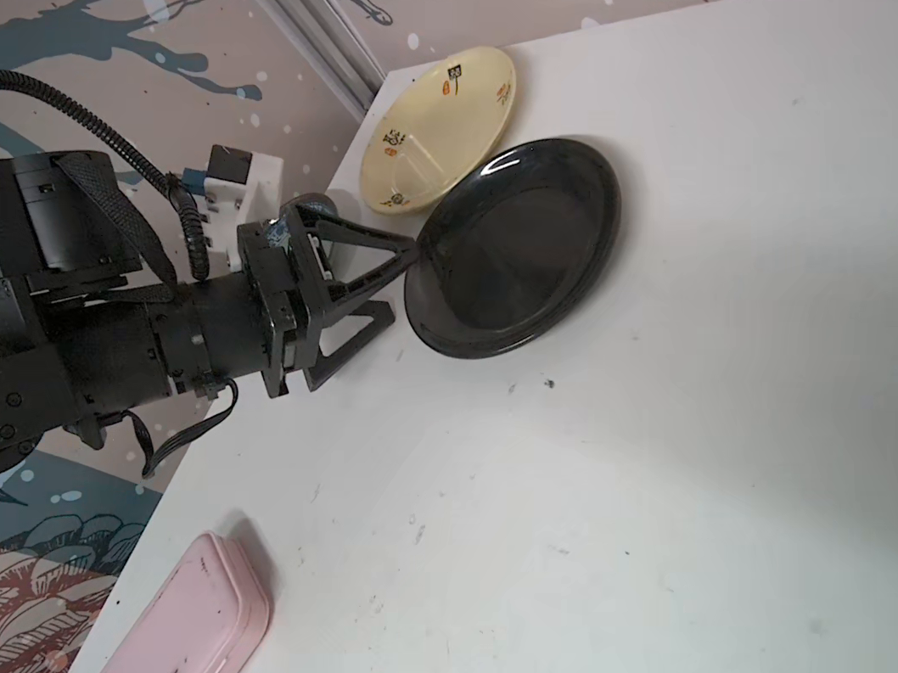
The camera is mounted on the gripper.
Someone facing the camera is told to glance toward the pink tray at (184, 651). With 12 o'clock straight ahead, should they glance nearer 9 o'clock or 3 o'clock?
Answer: 3 o'clock
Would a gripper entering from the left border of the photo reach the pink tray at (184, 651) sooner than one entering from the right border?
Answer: yes
